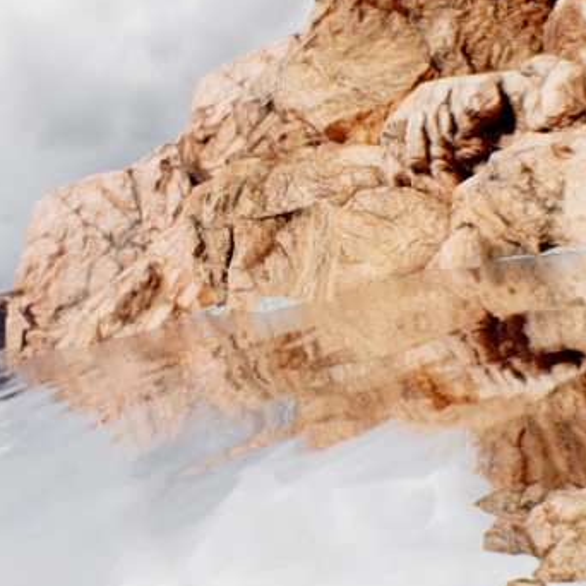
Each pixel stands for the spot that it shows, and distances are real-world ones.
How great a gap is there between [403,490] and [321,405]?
729cm

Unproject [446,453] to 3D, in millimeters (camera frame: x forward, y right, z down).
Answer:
(14634, 3538, 3751)

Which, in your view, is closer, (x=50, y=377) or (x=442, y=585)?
(x=442, y=585)

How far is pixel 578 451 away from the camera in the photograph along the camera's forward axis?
13210 millimetres

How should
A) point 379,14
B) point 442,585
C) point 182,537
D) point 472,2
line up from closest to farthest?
point 442,585
point 182,537
point 472,2
point 379,14

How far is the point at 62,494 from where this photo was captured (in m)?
19.4

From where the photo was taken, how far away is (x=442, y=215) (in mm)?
45832

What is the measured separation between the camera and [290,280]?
50.7 meters

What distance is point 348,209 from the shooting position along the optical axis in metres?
48.6

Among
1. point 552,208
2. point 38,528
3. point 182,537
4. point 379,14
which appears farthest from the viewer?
point 379,14

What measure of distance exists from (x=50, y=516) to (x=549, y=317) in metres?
19.2

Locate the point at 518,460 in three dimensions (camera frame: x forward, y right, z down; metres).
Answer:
(13.48, 4.75, 3.52)

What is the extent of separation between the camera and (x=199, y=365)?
33984 mm

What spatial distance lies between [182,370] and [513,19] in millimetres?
36094

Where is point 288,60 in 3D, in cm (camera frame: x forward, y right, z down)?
(5738, -62, -2524)

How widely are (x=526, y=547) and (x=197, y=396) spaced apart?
1862 centimetres

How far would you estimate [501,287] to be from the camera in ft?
99.1

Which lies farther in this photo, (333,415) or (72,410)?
(72,410)

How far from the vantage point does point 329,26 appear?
173ft

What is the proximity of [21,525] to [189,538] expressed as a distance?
7573mm

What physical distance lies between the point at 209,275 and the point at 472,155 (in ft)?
93.5

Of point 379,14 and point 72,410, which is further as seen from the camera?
point 379,14

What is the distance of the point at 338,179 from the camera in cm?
5215
